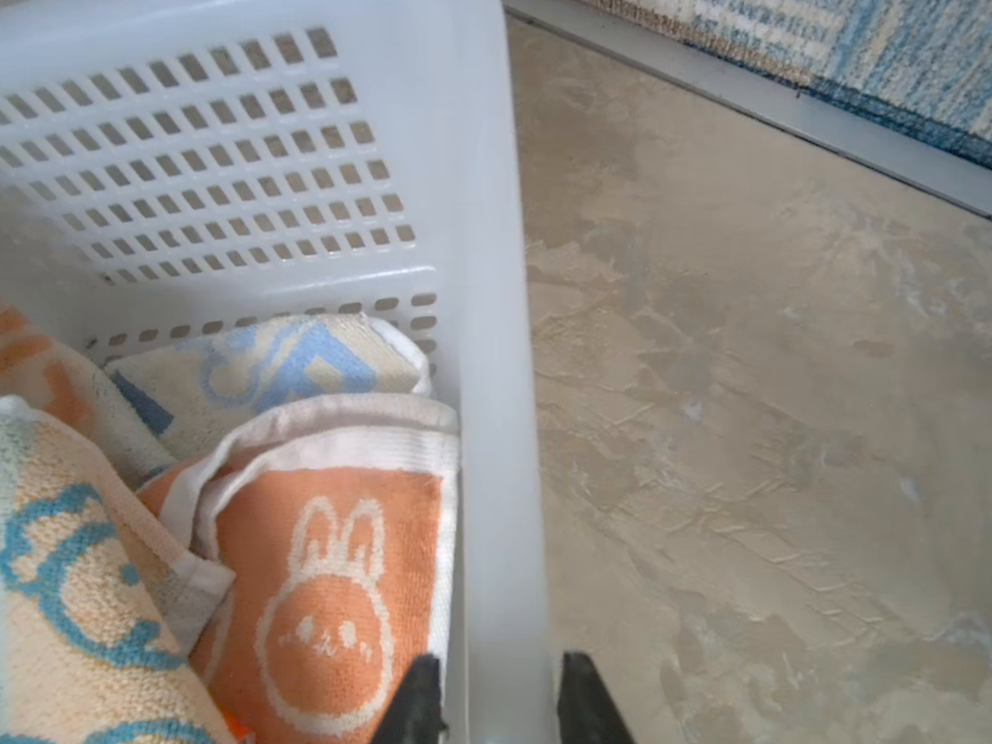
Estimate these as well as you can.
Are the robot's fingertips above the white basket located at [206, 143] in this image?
No.
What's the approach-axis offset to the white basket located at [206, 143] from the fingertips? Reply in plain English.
Depth-wise, along the approach, the white basket located at [206, 143] lies in front of the fingers by 5.3 in.
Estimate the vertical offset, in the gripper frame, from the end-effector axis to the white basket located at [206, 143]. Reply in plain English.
The gripper's vertical error to the white basket located at [206, 143], expressed in its own frame, is 2.7 in up.
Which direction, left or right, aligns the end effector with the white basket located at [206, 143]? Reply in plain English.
In this image, the white basket located at [206, 143] sits on the gripper's left.
